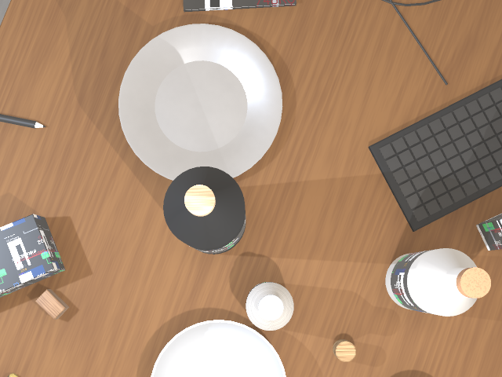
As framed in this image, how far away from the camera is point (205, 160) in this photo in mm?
1097

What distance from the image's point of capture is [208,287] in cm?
108.7

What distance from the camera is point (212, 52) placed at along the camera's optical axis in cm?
111.4

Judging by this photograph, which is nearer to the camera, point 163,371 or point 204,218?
point 204,218

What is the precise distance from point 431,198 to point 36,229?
1.713 feet

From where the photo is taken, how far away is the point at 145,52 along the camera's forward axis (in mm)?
1103

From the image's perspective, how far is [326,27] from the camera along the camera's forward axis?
112.7cm

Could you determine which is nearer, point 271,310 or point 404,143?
point 271,310

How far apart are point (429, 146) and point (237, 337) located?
363mm

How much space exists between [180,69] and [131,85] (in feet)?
0.233

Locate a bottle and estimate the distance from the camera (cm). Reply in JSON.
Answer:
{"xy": [269, 305], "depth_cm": 95.1}

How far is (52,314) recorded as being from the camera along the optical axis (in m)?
1.058

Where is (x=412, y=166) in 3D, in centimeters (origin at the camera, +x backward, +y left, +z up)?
(-108.8, -21.8, 2.9)

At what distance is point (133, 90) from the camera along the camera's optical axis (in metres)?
1.101

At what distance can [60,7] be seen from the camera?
44.46 inches

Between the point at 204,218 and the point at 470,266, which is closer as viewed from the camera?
the point at 204,218

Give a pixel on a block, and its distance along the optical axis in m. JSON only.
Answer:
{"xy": [52, 304], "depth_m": 1.060}

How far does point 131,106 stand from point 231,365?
0.374 metres

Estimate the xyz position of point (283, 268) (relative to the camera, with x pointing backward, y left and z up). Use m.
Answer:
(-1.090, -0.044, -0.108)
